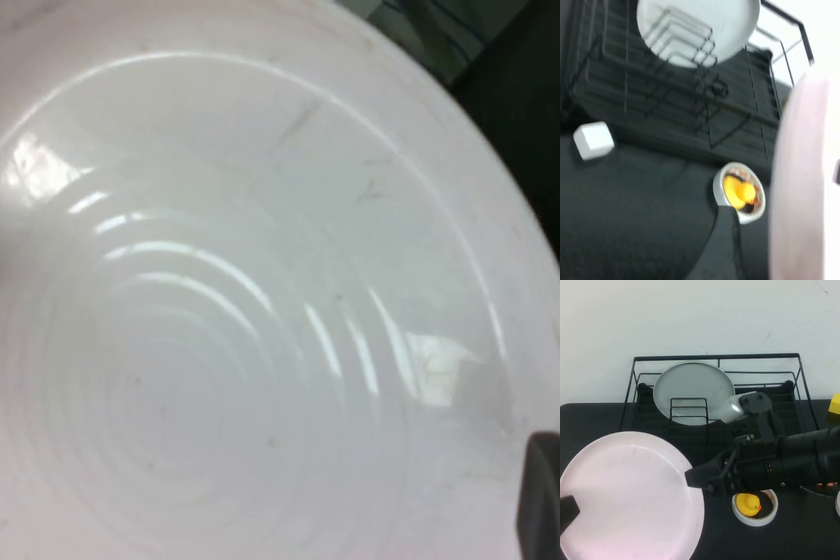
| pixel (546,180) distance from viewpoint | 18.1 inches. |
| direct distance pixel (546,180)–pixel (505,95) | 3.5 inches. |
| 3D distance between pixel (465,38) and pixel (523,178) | 8.4 inches. |
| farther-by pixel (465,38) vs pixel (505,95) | 4.4 inches. |
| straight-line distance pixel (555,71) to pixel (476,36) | 5.6 inches. |
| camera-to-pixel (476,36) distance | 24.6 inches. |
